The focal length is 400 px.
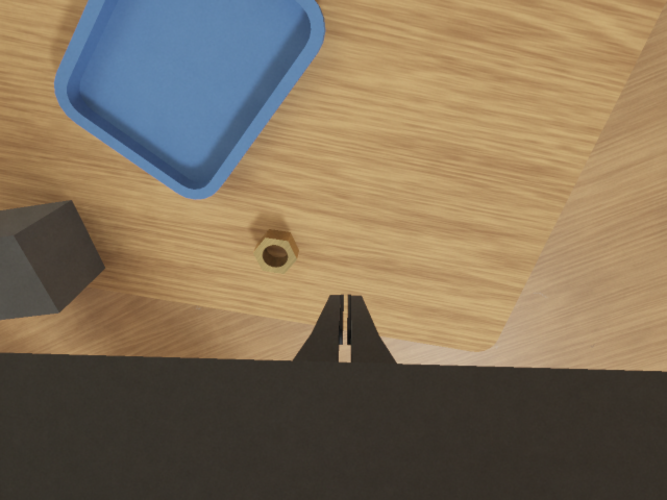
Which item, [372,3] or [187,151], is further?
[187,151]

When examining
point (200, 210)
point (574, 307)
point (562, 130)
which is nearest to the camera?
point (562, 130)

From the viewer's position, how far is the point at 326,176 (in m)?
0.192

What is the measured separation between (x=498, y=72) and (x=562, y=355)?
17.0cm

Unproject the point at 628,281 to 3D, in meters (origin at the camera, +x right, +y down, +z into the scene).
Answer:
(0.158, 0.017, 0.216)

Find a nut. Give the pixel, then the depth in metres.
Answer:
(272, 260), 0.209 metres

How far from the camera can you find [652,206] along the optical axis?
0.196 metres

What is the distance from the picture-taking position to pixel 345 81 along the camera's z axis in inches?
6.76

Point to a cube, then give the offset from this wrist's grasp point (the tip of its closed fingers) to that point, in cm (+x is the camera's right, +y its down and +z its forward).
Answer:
(44, 259), offset (-13.2, -1.0, 6.8)

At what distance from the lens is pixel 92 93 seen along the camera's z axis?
0.174m

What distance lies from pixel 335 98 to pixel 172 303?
146mm

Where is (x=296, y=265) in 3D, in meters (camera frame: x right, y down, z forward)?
(-0.020, 0.008, 0.216)

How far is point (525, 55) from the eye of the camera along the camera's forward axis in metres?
0.165

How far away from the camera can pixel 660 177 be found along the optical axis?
18.9cm

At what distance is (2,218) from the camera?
19.2 centimetres

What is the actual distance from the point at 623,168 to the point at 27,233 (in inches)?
10.55

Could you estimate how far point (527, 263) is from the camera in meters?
0.211

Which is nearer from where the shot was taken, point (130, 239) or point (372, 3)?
point (372, 3)

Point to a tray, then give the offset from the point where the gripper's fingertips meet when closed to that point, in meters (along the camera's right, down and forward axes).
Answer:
(186,80), offset (-0.066, -0.086, 0.058)

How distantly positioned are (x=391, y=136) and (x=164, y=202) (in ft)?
0.378
